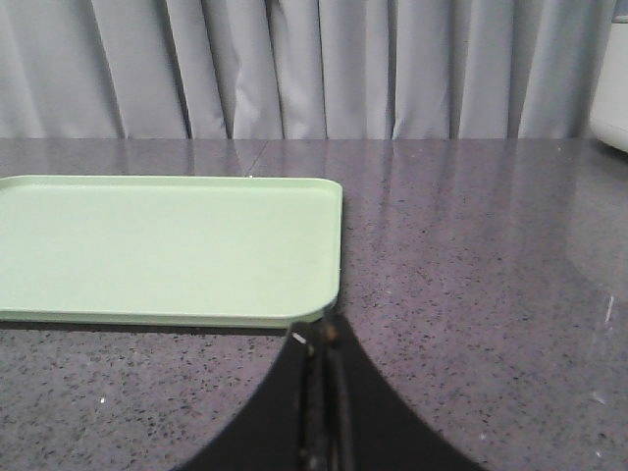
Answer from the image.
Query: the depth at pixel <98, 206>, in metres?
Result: About 0.466m.
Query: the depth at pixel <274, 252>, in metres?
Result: About 0.374m.
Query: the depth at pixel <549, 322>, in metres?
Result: About 0.289m.
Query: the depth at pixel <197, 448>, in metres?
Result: About 0.208m.
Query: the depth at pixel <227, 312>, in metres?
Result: About 0.298m.
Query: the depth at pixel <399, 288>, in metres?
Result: About 0.326m.
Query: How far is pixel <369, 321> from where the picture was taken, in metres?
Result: About 0.292m.
